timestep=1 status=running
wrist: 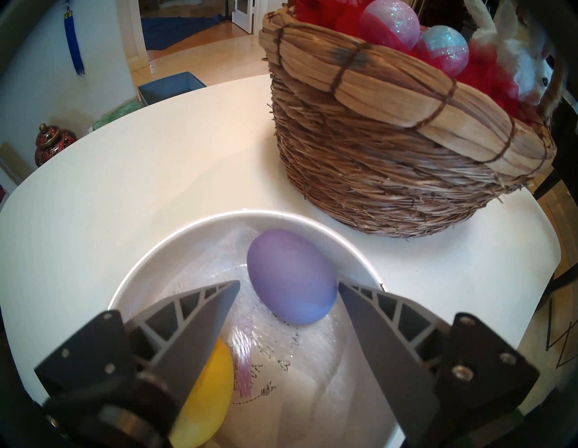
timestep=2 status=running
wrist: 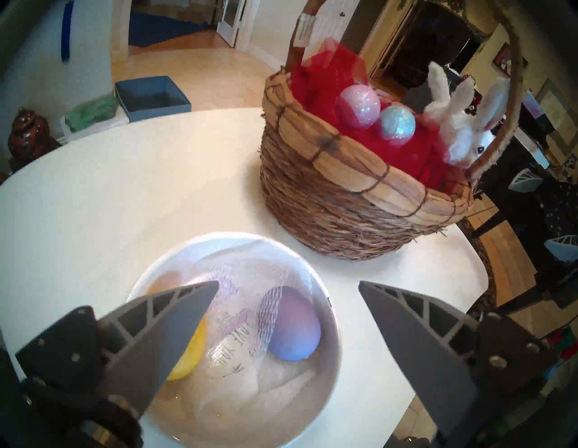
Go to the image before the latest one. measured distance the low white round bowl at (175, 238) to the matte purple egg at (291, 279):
0.06 metres
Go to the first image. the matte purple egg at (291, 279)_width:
0.05 metres
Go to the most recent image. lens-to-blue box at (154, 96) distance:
1.20 metres
